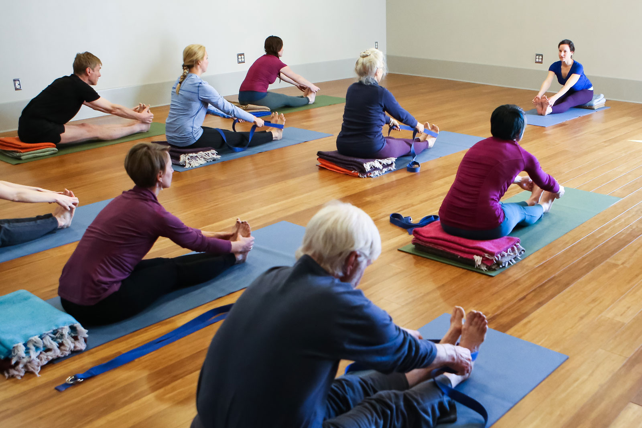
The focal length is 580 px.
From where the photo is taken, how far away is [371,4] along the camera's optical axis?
919 centimetres

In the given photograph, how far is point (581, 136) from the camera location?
5.18 m

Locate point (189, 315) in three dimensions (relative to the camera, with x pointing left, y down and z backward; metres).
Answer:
(0.58, 0.45, -2.55)

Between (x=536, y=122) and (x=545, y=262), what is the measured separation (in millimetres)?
3312

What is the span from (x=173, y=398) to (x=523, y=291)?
1558mm

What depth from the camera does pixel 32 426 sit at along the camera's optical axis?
1.89 metres

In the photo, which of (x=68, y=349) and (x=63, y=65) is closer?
(x=68, y=349)

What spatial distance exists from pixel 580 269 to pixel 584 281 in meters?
0.13

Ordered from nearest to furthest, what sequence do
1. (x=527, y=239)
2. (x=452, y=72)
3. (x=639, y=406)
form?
(x=639, y=406), (x=527, y=239), (x=452, y=72)

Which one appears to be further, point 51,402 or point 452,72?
point 452,72

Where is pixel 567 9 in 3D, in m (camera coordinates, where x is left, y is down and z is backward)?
(-2.97, -2.46, -6.95)

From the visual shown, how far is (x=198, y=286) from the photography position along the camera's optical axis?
9.16ft

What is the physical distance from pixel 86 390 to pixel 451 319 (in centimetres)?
131

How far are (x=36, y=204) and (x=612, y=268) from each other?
368 cm

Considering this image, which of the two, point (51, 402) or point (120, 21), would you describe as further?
point (120, 21)

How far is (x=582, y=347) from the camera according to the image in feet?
7.00

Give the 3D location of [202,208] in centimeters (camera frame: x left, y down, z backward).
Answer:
(79, -4, -384)

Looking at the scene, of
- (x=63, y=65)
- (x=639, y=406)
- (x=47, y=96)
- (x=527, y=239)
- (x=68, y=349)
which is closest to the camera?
(x=639, y=406)

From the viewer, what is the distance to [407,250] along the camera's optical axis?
3.06m

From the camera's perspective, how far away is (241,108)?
6883 millimetres

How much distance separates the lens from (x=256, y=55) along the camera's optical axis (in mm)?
8125

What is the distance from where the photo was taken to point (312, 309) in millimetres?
1318

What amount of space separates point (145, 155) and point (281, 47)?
4825 millimetres
